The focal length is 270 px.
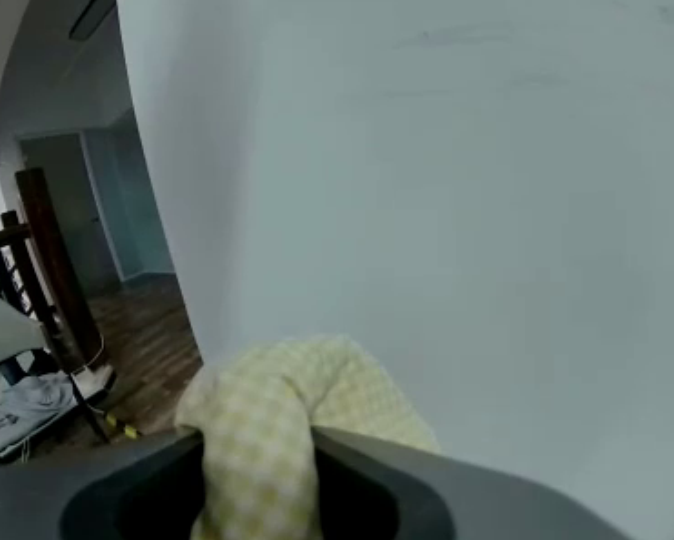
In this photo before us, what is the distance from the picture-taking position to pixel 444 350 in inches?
11.53

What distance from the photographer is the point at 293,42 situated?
0.236m

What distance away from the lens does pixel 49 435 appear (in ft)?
2.394

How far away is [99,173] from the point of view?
2.870 meters

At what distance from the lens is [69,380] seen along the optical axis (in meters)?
0.577

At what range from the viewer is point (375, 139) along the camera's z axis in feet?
0.816

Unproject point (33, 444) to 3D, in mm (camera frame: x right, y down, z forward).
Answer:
(-1398, 843, 638)

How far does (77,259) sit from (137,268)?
0.979 metres

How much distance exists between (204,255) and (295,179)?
7.70 inches

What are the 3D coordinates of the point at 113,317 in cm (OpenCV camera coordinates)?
(-214.8, 44.1, 207.3)

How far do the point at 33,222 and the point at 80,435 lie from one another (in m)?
1.084

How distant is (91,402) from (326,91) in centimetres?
168.6

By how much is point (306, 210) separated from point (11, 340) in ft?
3.978

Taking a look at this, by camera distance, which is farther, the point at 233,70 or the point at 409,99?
the point at 233,70

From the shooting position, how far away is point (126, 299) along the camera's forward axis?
8.359ft

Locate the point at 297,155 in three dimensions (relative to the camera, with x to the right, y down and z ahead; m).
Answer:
(-0.038, -0.121, 0.279)

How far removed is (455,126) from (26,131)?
4.379 meters

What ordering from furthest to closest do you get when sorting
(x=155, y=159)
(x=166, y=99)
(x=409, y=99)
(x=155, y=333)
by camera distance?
(x=155, y=333), (x=155, y=159), (x=166, y=99), (x=409, y=99)

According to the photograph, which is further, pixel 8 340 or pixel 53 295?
pixel 53 295

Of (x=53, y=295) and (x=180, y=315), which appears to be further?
(x=180, y=315)

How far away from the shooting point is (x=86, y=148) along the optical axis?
8.648 ft

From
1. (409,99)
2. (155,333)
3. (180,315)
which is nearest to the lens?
(409,99)

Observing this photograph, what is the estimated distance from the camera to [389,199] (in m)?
0.264
